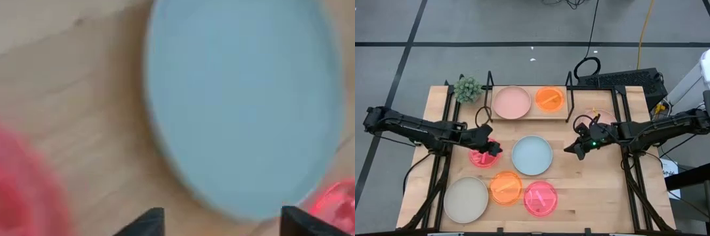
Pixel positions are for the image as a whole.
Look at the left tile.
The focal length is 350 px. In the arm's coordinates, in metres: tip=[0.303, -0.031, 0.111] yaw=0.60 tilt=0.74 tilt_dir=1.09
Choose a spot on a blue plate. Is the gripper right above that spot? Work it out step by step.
Blue plate: at (244, 86)
Going straight down, the gripper lands at: (85, 195)
Offset right in the picture ≈ 0.123 m
Offset up in the picture ≈ 0.075 m
Picture right, in the arm's axes = (cos(yaw), sin(yaw)) = (cos(0.60), sin(0.60)) = (0.825, 0.565)
Picture up, in the arm's axes = (-sin(yaw), cos(yaw)) = (-0.565, 0.825)
Move = offset right × picture right + offset up × picture up = 0.123 × (0.825, 0.565) + 0.075 × (-0.565, 0.825) = (0.059, 0.131) m
New position = tip + move = (0.303, -0.031) + (0.059, 0.131) = (0.362, 0.100) m
Length of the move = √(0.059² + 0.131²) = 0.144 m
Lined up (within 0.02 m)? 0.144 ≥ 0.02, so no
